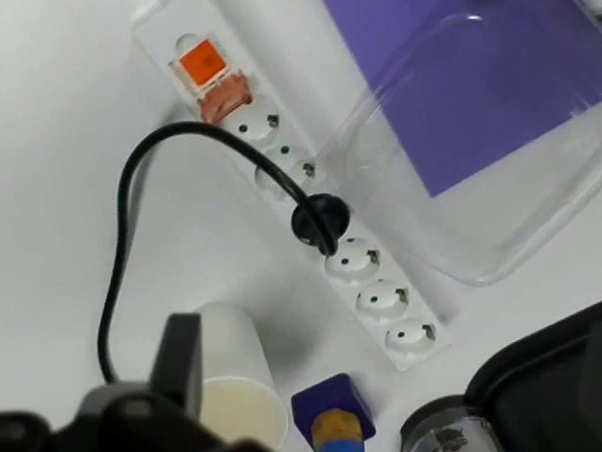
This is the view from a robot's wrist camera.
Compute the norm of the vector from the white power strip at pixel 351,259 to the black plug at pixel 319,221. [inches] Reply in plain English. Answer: The direct distance between the white power strip at pixel 351,259 and the black plug at pixel 319,221 works out to 2.6 in.
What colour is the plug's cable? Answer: The plug's cable is black.
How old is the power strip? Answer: Can't tell from a photo.
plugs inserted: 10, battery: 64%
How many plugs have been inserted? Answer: 10 plugs.
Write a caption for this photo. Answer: A power strip with one plug in it lies on a white surface beside a clear plastic container.
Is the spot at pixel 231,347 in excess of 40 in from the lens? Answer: No.
